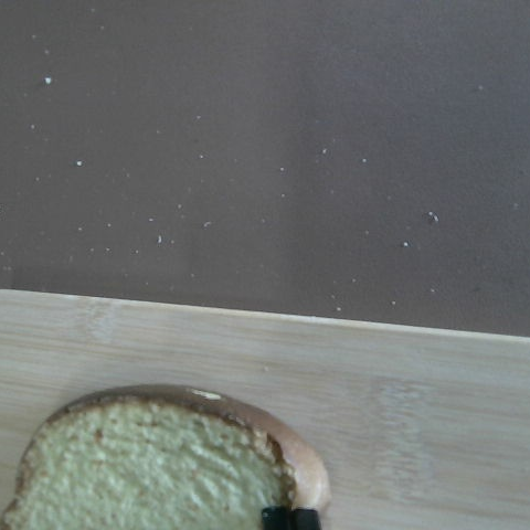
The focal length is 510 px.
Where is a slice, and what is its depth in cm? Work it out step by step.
Location: (146, 457)
Edges: (23, 457), (319, 457)
Size in pixels = 319 - 23 = 296 px
True size: about 10.2 cm
Depth = focal length * true size / size in pixels = 510 * 10.2 / 296 = 17.6 cm
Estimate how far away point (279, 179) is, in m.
0.202
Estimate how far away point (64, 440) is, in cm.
17.3
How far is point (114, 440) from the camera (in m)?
0.169
